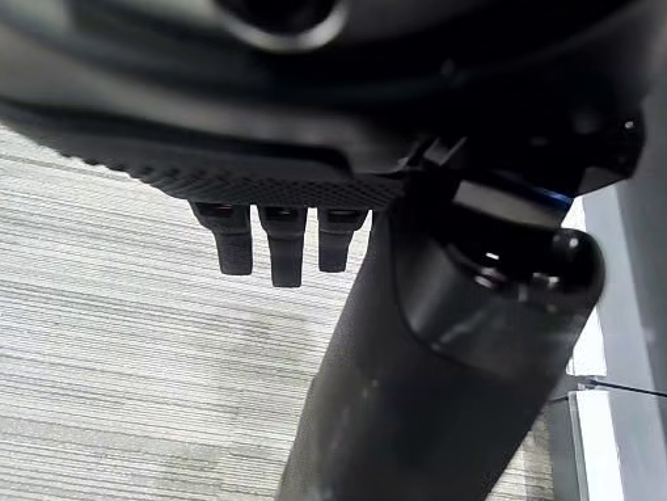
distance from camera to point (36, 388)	52.5 cm
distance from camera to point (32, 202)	64.6 cm
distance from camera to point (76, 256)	61.7 cm
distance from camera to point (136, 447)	51.0 cm
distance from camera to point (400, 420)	6.5 cm
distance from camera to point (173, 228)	66.4 cm
